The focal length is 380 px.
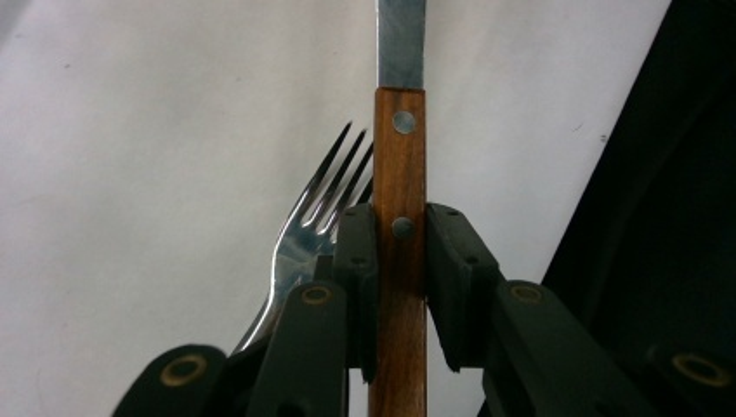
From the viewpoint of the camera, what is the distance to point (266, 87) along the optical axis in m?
0.144

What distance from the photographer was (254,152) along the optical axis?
5.64 inches

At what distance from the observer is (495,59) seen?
0.154 meters

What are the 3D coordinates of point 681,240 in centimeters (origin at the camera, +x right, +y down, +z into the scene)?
(16.5, 1.7, 19.6)

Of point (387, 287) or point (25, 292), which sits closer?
point (387, 287)

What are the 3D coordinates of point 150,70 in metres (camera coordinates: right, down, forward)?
(-0.081, -0.052, 0.140)

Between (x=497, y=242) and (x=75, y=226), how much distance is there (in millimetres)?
159

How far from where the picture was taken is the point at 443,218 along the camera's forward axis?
8.7 cm

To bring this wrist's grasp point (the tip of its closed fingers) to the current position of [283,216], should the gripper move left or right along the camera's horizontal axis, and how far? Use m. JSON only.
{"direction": "left", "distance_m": 0.041}

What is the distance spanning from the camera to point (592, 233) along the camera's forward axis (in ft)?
0.578

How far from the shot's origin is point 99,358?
135 mm

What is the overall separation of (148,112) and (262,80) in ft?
0.144

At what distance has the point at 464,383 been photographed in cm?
14.8

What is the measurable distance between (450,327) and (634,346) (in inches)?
7.39

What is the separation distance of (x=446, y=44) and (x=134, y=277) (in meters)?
0.150

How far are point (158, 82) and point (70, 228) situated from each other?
0.204 ft

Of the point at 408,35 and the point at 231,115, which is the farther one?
the point at 231,115

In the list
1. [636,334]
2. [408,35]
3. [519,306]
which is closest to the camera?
[519,306]

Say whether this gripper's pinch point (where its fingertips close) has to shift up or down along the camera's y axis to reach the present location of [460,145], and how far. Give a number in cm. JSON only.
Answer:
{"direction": "up", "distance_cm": 3.3}

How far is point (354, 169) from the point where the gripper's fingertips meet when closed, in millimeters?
43

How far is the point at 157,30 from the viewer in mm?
141

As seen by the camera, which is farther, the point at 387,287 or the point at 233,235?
the point at 233,235

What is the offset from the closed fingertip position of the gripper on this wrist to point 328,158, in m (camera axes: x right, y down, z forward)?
(-0.024, -0.027, 0.031)

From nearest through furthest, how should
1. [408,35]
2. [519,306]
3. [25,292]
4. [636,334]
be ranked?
[519,306] → [408,35] → [25,292] → [636,334]

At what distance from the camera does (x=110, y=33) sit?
0.456ft

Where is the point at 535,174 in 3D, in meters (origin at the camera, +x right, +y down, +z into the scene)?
(0.069, -0.014, 0.154)

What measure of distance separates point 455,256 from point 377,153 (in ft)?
0.100
